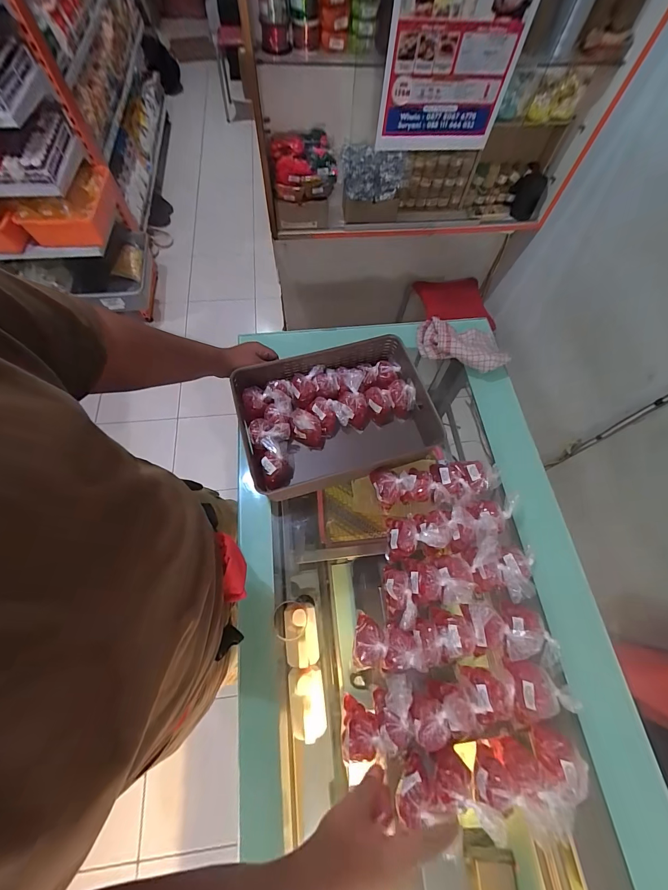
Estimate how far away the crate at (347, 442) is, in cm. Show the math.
Edge pixels: (242, 441), (427, 393)
True size: about 37.3 cm
Apparent size = sqrt((427 - 242)^2 + (441 - 393)^2) = 191 px
Focal length: about 330 px
Distance = focal length * true size / apparent size = 330 * 37.3 / 191 = 64.4 cm
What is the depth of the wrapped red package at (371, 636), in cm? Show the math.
Edge pixels: (361, 611), (361, 669)
True size: about 8.9 cm
Apparent size = 669 - 611 = 58 px
Distance = focal length * true size / apparent size = 330 * 8.9 / 58 = 50.6 cm
